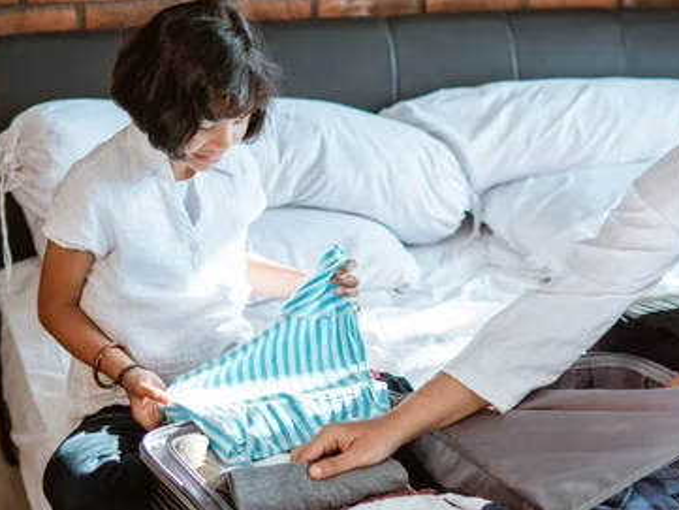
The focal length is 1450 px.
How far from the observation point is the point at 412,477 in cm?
185

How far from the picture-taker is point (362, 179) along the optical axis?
2774mm

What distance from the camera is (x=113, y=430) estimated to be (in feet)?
6.71

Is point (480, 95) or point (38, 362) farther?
point (480, 95)

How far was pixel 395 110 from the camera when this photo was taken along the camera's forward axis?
306cm

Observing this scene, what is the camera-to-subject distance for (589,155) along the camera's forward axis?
3.00 metres

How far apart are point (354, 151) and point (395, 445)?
3.54 ft

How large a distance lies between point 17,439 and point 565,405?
968mm

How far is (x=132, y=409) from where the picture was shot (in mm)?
2018

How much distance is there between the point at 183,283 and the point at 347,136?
0.75 m

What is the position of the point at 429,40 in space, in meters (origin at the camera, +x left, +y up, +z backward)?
(-0.20, 0.47, -3.17)

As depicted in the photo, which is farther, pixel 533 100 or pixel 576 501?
pixel 533 100

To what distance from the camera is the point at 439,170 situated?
2862mm

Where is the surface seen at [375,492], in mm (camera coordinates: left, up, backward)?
(-43, -285, -1740)

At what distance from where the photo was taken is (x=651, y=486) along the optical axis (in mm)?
1718

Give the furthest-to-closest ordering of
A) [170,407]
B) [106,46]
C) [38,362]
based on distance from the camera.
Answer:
[106,46], [38,362], [170,407]

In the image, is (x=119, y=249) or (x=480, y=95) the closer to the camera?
(x=119, y=249)

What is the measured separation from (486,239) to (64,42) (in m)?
0.92

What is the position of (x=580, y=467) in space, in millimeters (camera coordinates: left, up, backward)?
(-283, -250, -1694)

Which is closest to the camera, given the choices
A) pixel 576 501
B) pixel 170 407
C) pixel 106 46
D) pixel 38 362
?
pixel 576 501

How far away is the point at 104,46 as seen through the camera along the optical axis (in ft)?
9.51

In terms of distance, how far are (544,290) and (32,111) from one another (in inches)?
46.1

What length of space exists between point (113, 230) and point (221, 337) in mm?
241
